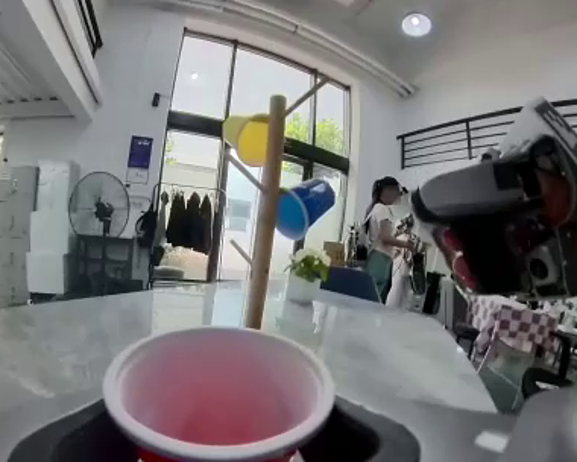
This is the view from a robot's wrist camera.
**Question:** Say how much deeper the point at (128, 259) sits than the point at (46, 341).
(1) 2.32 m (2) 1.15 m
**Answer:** (1) 2.32 m

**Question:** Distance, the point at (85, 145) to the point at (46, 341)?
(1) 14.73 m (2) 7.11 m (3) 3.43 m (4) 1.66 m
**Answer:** (3) 3.43 m

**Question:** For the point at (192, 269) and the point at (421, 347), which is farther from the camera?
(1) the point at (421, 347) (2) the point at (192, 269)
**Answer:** (2) the point at (192, 269)

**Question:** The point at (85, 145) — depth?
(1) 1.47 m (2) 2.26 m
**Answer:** (2) 2.26 m

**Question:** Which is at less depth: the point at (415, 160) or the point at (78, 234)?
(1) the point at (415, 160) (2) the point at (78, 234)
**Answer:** (2) the point at (78, 234)

